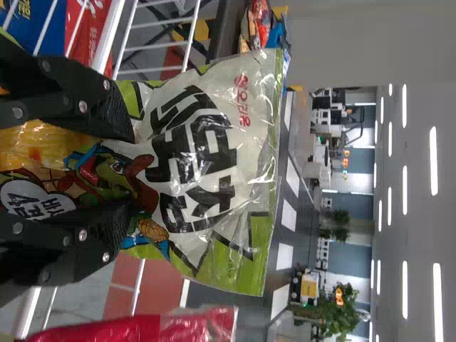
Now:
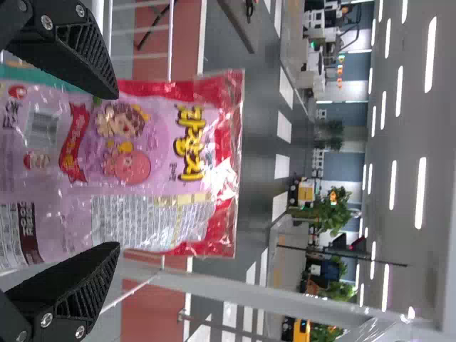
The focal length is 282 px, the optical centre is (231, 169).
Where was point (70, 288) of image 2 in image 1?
on the gripper
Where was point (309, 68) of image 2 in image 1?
[316, 160]
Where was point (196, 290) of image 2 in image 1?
out of view
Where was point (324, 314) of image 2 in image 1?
out of view
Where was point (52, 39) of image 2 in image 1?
on the gripper
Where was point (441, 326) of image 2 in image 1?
out of view
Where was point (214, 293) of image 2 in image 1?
out of view
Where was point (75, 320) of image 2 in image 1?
on the gripper
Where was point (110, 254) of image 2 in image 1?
on the gripper
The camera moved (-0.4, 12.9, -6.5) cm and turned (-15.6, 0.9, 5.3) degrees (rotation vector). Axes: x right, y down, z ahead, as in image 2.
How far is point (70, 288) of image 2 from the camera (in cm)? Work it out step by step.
In image 1: it moves with the camera, so can't triangulate
Depth by eye ≈ 10.3 cm
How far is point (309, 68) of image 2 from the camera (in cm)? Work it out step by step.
In image 1: (316, 160)
Lens distortion: small
With the camera's turn undone = (316, 160) rotated by (15.6, -0.9, -5.3) degrees = (310, 73)
Disparity in y = 73 − 68 = 5 px, too small to triangulate
Depth by eye ≈ 685.0 cm
